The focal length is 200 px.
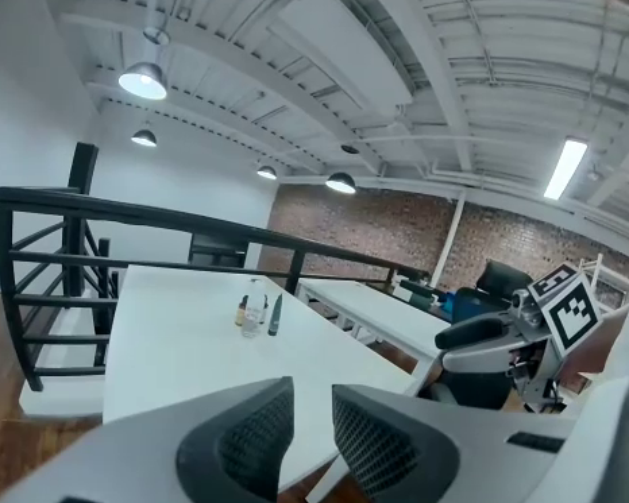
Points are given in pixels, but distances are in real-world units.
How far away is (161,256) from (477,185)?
6938 millimetres

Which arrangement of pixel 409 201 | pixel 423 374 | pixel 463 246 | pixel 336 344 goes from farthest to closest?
pixel 409 201 → pixel 463 246 → pixel 423 374 → pixel 336 344

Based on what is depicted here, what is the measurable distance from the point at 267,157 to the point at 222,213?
2.223 meters

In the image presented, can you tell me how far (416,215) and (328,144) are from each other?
228.6 cm

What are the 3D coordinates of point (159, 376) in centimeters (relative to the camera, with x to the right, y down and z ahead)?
(-25.0, 19.5, 24.2)

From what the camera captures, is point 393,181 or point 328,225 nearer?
point 393,181

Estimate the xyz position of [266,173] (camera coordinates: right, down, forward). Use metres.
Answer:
(-1.166, -1.945, 4.879)

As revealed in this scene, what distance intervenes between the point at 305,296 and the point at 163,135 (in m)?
5.597

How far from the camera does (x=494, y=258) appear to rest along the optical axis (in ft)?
9.026

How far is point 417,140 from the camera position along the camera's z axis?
2777 millimetres

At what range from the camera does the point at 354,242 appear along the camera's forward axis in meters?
4.670

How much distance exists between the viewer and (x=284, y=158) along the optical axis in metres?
5.810

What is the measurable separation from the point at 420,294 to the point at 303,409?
1.443 m

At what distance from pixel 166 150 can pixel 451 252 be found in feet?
21.708

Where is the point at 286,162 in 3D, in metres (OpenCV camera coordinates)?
(-0.850, -2.793, 6.180)

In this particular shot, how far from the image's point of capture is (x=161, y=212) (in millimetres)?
686

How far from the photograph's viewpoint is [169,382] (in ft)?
0.788

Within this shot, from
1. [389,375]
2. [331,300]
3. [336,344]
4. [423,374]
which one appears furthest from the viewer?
[331,300]

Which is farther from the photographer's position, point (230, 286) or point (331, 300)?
point (331, 300)

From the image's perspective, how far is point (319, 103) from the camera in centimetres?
280.5

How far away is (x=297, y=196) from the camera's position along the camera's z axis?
243.42 inches

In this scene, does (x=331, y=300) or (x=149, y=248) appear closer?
(x=331, y=300)

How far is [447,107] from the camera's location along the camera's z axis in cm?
170.6
